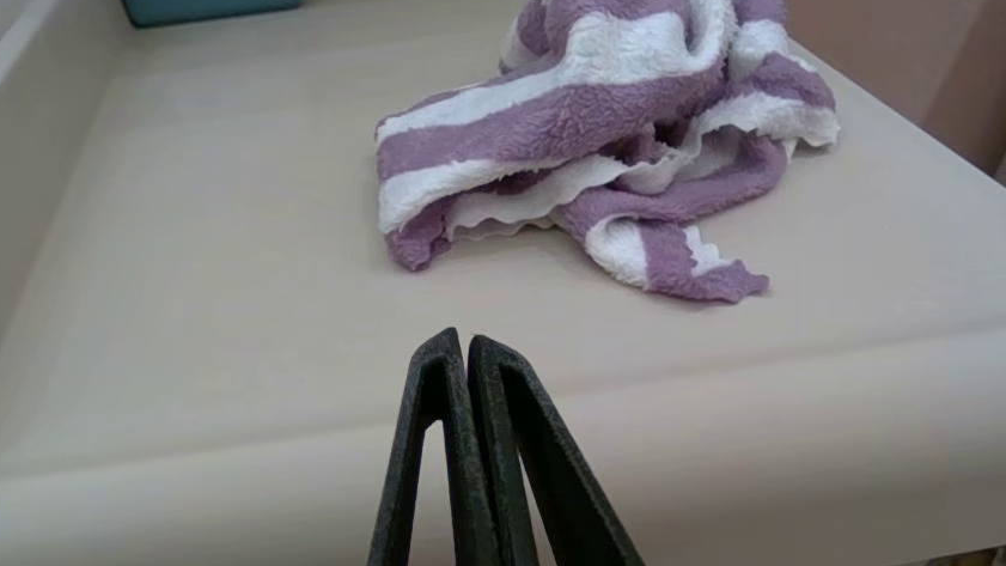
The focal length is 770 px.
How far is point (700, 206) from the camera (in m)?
0.282
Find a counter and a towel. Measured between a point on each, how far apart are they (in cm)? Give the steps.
Counter: pixel (221, 255), depth ~ 29.0 cm
Towel: pixel (598, 123), depth ~ 26.2 cm
Difference in the image plane ~ 14.1 cm
Depth difference = 29.0 - 26.2 = 2.8 cm
Total distance = sqrt(difference in the image plane**2 + depth difference**2) = sqrt(14.1**2 + 2.8**2) = 14.4 cm
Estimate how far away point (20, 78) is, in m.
0.317
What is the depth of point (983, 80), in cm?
51.3
